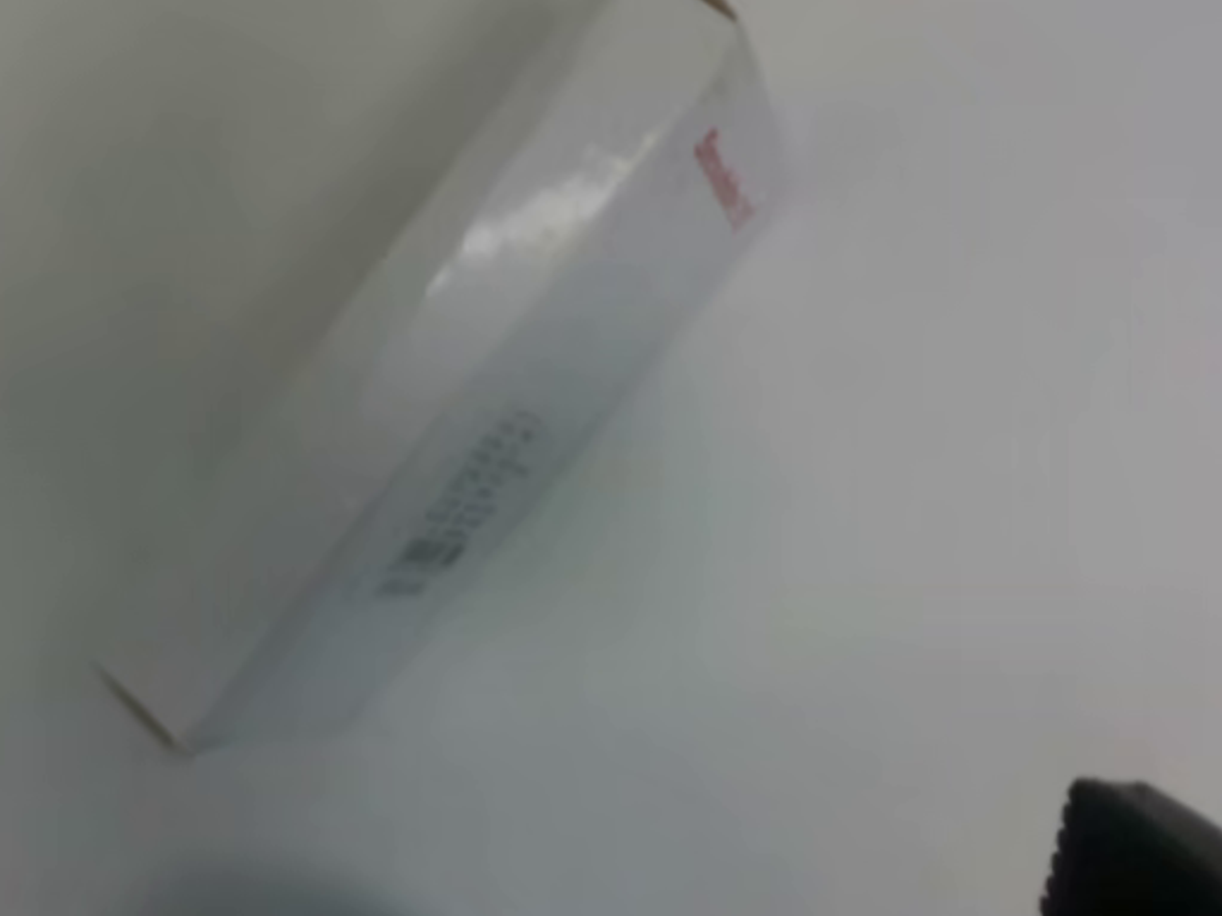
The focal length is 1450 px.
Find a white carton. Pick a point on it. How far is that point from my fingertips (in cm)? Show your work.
Where the fingertips would meet: pixel (498, 889), depth: about 12.0 cm
White carton: pixel (465, 383), depth: about 22.8 cm
Forward = object depth - fingertip depth = 22.8 - 12.0 = 10.8 cm
Right of the fingertips: about -0.3 cm
Down from the fingertips: about -5.2 cm
Total distance = sqrt(forward^2 + right^2 + down^2) = sqrt(10.8^2 + (-0.3)^2 + (-5.2)^2) = 12.0 cm
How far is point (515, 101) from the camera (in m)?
0.23
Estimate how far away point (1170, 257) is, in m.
0.28
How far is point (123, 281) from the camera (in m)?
0.33
